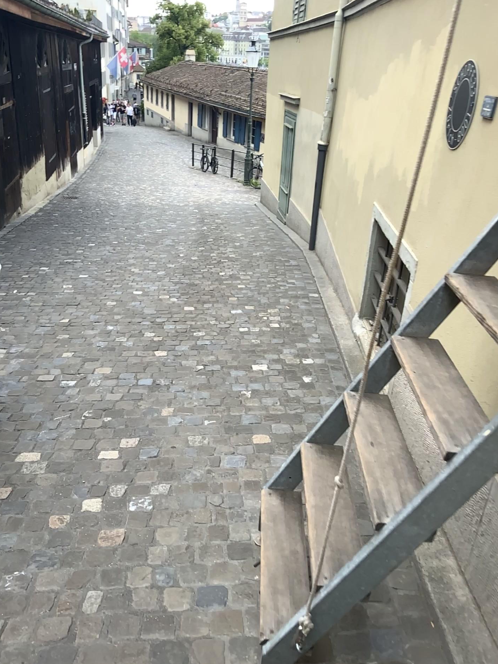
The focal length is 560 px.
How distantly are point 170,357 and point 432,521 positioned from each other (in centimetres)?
276

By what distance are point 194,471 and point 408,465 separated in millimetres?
1276

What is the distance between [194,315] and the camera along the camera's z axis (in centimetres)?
461

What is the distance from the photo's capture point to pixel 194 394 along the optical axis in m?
3.25

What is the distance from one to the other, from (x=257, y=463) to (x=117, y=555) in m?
0.80

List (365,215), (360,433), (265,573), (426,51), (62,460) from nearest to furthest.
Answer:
(360,433) → (265,573) → (62,460) → (426,51) → (365,215)

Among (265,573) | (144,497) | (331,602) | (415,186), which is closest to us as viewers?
(331,602)

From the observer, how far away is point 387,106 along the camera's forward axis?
12.5 ft

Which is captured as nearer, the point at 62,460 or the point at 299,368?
the point at 62,460

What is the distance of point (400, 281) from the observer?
3594 millimetres

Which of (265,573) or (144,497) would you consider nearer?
(265,573)

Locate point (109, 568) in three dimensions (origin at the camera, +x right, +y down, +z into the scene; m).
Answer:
(-0.47, 0.80, 1.91)

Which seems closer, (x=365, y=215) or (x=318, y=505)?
(x=318, y=505)

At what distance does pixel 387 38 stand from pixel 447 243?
2.51 meters

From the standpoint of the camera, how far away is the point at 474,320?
1.96 m

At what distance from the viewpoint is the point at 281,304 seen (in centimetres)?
490

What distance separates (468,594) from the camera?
5.64 ft

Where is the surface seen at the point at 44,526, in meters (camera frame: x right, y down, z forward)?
(-0.76, 0.72, 2.10)

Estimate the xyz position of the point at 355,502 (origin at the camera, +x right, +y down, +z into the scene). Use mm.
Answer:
(274, 440, 1455)

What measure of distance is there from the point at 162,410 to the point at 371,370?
5.13 ft

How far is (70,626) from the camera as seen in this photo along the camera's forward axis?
1.69 meters

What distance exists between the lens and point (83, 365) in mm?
3632

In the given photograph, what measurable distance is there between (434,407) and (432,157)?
1699 mm
